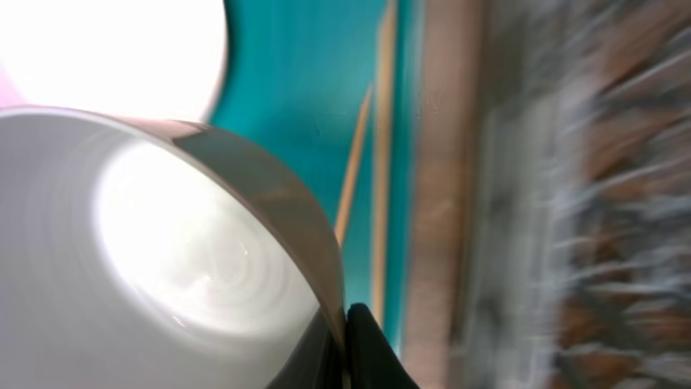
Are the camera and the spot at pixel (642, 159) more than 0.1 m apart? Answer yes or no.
Yes
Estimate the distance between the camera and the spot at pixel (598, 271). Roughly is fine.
Around 0.23 m
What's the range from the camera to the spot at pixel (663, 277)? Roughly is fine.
Around 0.22 m
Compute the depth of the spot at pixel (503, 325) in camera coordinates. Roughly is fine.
Around 0.24 m
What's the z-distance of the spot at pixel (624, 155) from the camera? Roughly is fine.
Around 0.21 m
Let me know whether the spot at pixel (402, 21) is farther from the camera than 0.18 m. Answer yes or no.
Yes
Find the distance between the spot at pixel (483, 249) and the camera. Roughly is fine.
Around 0.24 m
